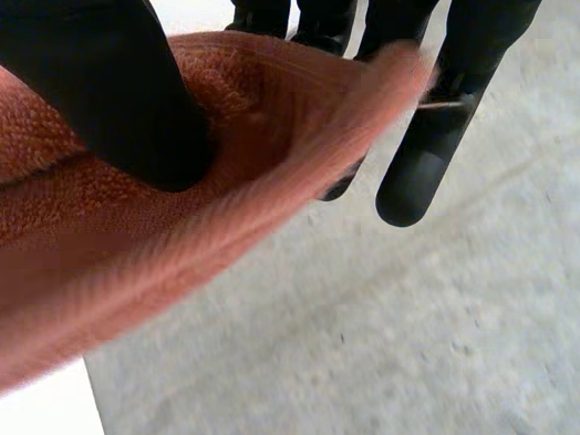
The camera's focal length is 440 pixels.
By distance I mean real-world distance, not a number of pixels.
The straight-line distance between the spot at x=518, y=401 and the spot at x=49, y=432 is 66.0 cm.
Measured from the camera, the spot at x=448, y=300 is 70.0 cm away.
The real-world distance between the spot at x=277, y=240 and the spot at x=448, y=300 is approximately 30.7 cm.
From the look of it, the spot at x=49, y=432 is 59.7 cm from the camera.
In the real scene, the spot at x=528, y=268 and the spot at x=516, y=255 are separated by 2.6 cm, point to point.
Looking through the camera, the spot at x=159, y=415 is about 71.8 cm away.
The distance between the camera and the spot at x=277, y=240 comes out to 80.7 cm.
